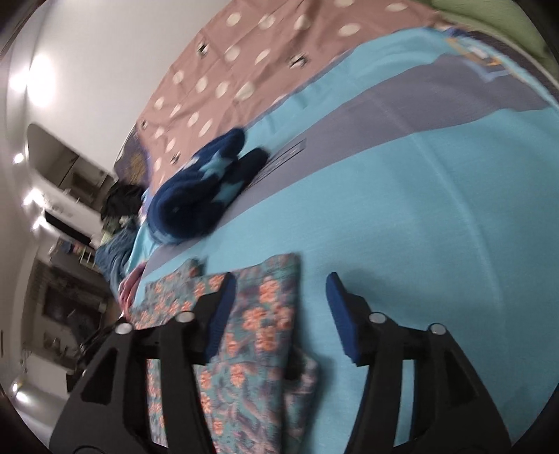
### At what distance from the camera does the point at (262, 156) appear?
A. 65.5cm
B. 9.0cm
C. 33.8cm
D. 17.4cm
C

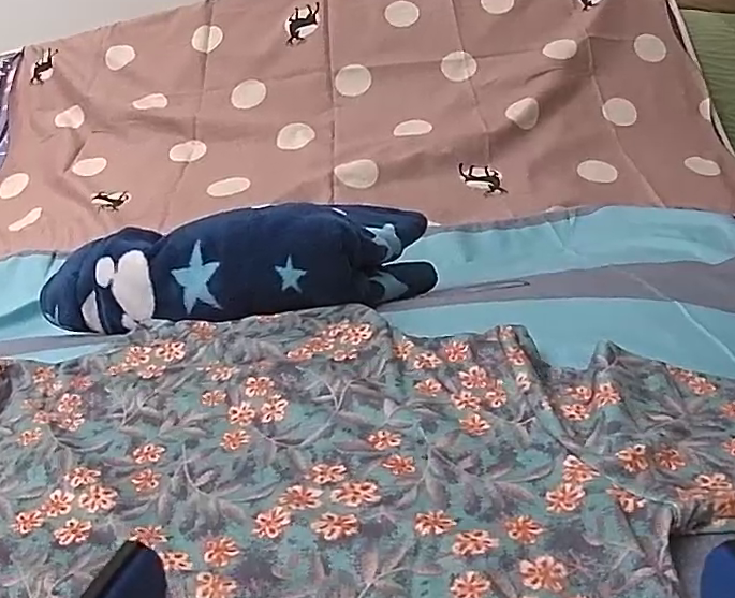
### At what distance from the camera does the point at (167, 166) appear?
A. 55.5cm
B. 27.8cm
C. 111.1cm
C

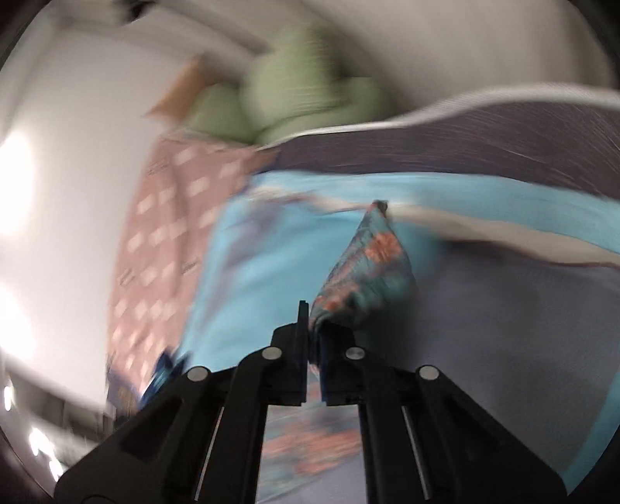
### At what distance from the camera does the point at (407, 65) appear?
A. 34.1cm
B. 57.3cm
B

